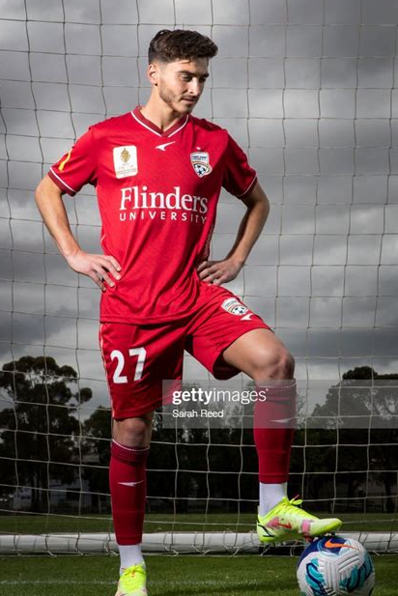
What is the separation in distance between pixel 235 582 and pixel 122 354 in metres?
2.49

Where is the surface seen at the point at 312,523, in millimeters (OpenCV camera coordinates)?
(489, 970, 3771)

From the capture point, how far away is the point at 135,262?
174 inches

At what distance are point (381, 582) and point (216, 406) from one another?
7086mm

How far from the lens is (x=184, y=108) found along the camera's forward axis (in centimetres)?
444

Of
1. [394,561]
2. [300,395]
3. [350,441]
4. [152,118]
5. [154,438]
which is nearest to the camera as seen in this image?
[152,118]

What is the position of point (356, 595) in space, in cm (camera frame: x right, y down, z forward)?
(76, 142, 419)

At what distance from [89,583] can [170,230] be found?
3053 millimetres

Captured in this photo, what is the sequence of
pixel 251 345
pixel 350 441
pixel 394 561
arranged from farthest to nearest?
pixel 350 441
pixel 394 561
pixel 251 345

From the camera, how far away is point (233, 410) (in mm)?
13394

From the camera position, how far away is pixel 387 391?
22.4m

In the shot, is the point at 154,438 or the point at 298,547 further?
the point at 154,438

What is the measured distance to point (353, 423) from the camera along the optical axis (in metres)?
29.7

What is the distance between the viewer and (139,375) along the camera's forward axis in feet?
14.2

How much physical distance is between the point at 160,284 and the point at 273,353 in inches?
30.0

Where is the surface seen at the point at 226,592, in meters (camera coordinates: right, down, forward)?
(0.16, 1.75, 5.21)

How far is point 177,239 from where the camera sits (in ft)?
14.4

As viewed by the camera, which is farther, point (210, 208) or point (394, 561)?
point (394, 561)

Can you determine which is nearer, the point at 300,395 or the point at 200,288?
the point at 200,288

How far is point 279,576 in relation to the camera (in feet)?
21.9

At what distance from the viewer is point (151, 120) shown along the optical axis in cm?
468

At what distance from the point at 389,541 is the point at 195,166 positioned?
5748mm

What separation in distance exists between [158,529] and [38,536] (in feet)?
9.93
